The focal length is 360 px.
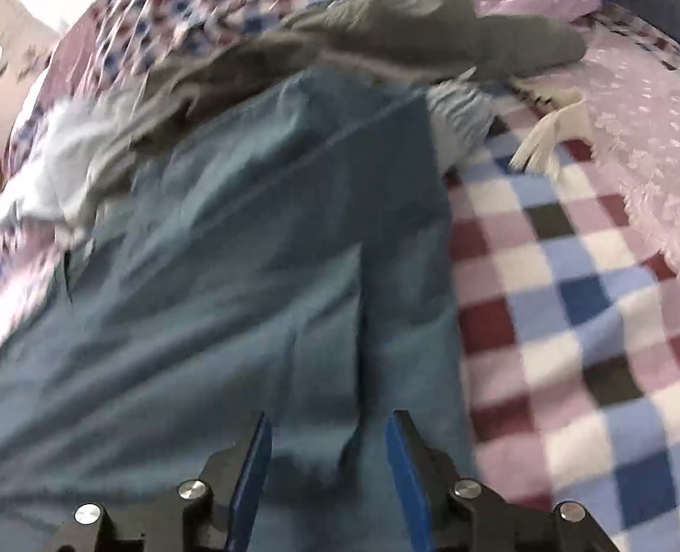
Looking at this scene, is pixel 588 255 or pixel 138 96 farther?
pixel 138 96

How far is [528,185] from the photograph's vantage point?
17.9 cm

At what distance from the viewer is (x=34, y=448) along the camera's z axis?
170 mm

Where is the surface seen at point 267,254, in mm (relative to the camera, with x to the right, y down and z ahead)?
(-37, -11, 182)

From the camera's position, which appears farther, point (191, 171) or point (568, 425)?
point (191, 171)

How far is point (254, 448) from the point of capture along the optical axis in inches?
3.38

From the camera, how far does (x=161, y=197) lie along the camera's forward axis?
0.241 metres

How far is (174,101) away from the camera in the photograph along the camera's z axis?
0.264 meters

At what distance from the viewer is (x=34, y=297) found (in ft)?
1.218

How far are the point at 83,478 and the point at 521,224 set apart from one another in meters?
0.275

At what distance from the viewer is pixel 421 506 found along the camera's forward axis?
0.065m

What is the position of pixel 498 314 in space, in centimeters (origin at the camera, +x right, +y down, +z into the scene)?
(6.9, 1.5, 14.6)

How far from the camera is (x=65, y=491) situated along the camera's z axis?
0.454 ft

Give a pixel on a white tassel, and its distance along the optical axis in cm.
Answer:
[554, 136], 18.5 cm

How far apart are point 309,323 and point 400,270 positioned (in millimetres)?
45

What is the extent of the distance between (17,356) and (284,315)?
0.367 m

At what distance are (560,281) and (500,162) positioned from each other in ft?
0.288

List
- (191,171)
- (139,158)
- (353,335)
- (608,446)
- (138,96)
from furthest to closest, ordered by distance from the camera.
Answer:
(138,96) → (139,158) → (191,171) → (353,335) → (608,446)
